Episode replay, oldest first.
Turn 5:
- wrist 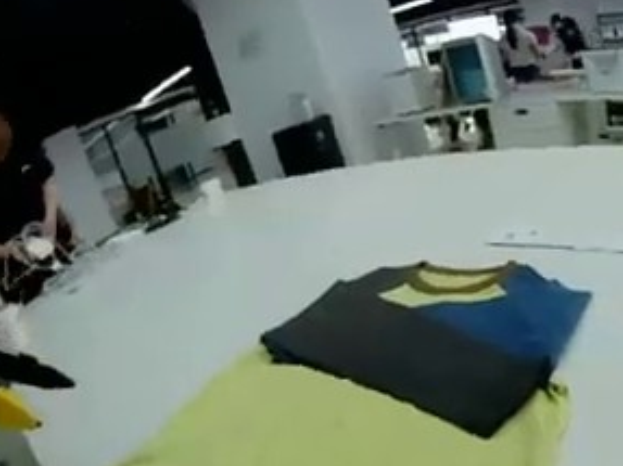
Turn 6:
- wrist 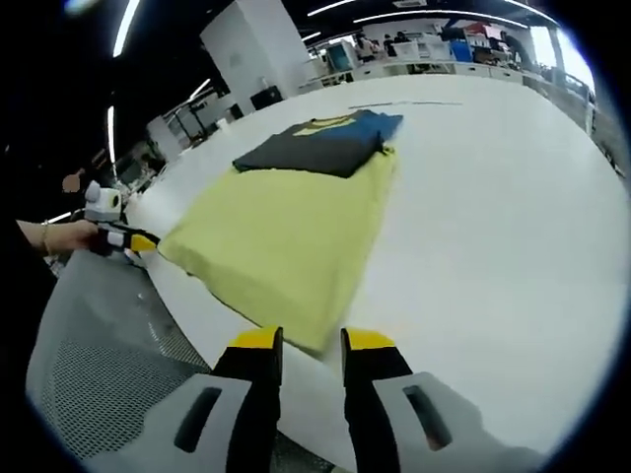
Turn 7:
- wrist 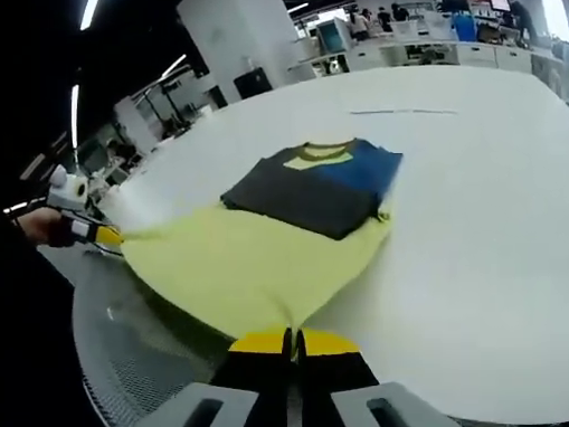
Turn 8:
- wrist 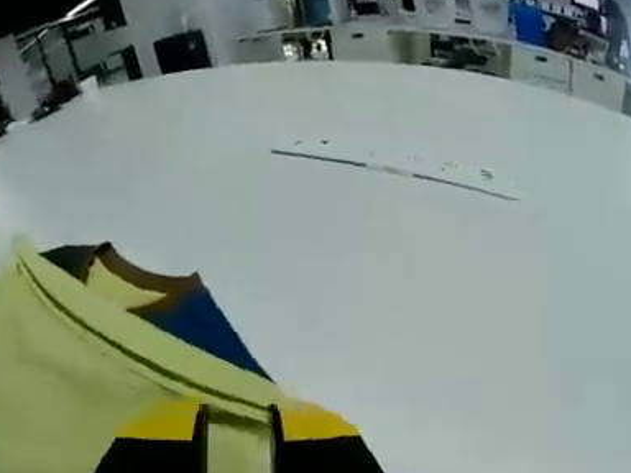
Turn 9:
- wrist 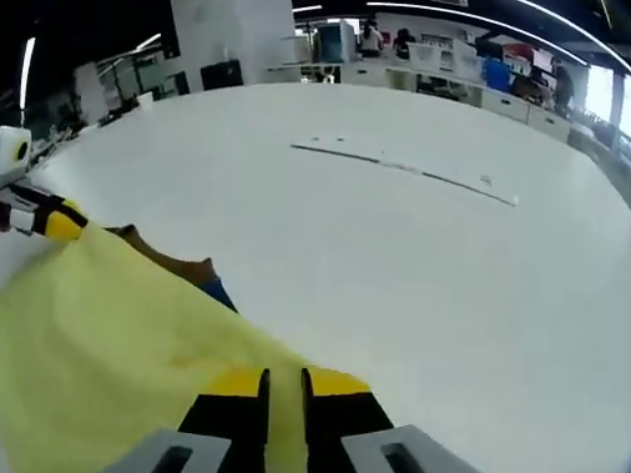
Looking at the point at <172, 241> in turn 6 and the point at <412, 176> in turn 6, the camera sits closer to the point at <412, 176> in turn 6.
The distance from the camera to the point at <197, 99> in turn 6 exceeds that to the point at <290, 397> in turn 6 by 417 cm.
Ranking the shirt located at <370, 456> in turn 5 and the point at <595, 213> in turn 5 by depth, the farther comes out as the point at <595, 213> in turn 5.
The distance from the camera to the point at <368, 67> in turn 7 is 200 cm.
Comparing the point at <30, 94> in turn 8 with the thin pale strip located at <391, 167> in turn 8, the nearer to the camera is the thin pale strip located at <391, 167> in turn 8.
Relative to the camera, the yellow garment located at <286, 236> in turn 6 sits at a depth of 20 cm.
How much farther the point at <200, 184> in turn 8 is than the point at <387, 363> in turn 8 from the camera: 19 cm.
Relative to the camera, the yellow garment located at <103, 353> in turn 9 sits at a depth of 12 cm.
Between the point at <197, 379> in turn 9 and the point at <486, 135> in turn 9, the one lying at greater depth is the point at <486, 135> in turn 9.
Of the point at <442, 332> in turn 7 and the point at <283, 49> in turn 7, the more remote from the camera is the point at <283, 49> in turn 7.
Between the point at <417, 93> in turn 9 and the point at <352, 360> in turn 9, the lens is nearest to the point at <352, 360> in turn 9.
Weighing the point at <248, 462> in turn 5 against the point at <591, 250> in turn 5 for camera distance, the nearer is the point at <248, 462> in turn 5.
